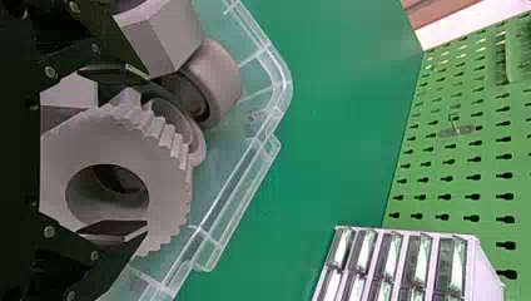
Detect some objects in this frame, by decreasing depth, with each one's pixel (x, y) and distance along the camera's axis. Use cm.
green pegboard: [463, 166]; 59.9 cm
white parts tray: [361, 264]; 42.4 cm
clear plastic bin: [242, 149]; 24.2 cm

